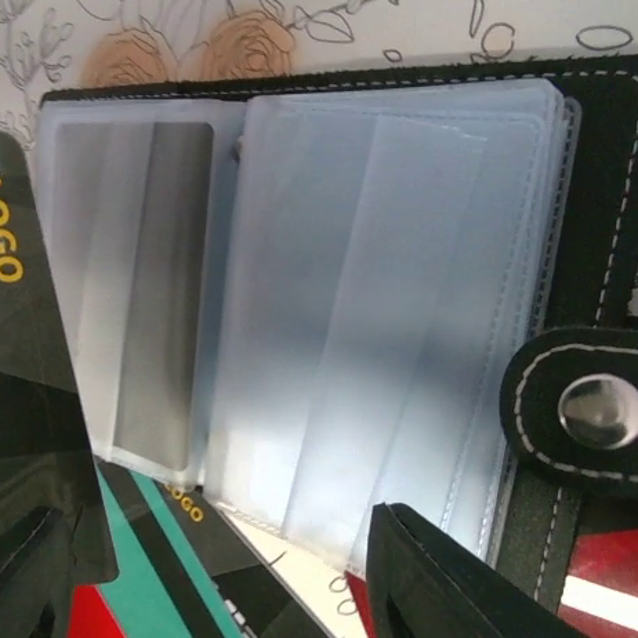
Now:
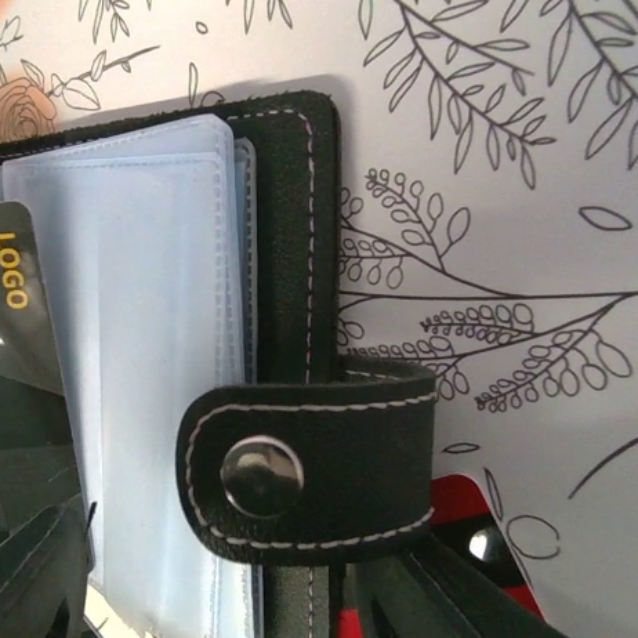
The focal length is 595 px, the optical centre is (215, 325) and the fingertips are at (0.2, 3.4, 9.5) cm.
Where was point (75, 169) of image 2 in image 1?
[350, 113]
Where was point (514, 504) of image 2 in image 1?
out of view
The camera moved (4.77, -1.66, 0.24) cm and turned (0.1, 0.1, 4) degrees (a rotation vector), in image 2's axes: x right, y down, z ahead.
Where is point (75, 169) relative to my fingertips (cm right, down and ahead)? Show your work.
Same point in image 1: (350, 113)
Lens distortion: small
Without the rotation = (350, 113) rotated by (-0.1, -0.1, -4) degrees = (334, 105)
Parallax in x = 334 - 75 = 259 px
Pixels from centre = 334 - 215 = 119 px
Depth = (focal length * move right - pixels from centre * move ahead) / parallax = (595 * 4.77 - 119 * 0.24) / 259 = (2838.15 - 28.56) / 259 = 2809.59 / 259 = 10.8 cm
Right of the camera = (x - centre x) * depth / focal length = (75 - 215) * 10.8 / 595 = -2.5 cm
Down from the camera = (y - centre y) * depth / focal length = (169 - 325) * 10.8 / 595 = -2.8 cm
From the fingertips = (right, down, depth) - fingertips = (-2.5, -2.8, 10.8) - (0.2, 3.4, 9.5) = (-2.7, -6.2, 1.3) cm
Between the fingers? no
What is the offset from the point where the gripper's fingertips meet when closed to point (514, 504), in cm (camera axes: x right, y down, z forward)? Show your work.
Same point in image 1: out of view, so can't triangulate
Depth ≈ 8.3 cm
Right of the camera = (x - centre x) * depth / focal length = (514 - 215) * 8.3 / 595 = 4.2 cm
Down from the camera = (y - centre y) * depth / focal length = (504 - 325) * 8.3 / 595 = 2.5 cm
From the fingertips = (right, down, depth) - fingertips = (4.2, 2.5, 8.3) - (0.2, 3.4, 9.5) = (4.0, -0.9, -1.2) cm
Between the fingers? maybe
